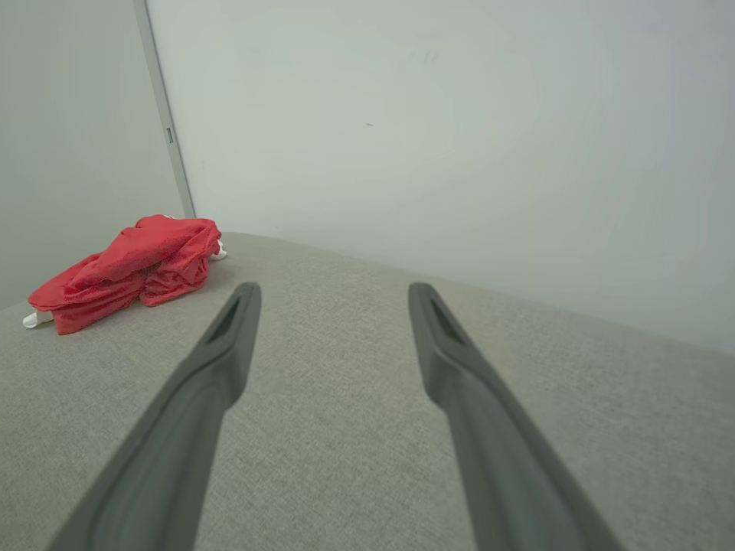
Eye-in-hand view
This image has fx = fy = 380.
Compared with point (x=266, y=504), point (x=483, y=92) is farther from the lens by 32.2 centimeters.
Comparing point (x=558, y=72) with point (x=318, y=329), the object at greater depth is point (x=558, y=72).
Point (x=22, y=481) has a depth from the camera of 22.1 centimeters.
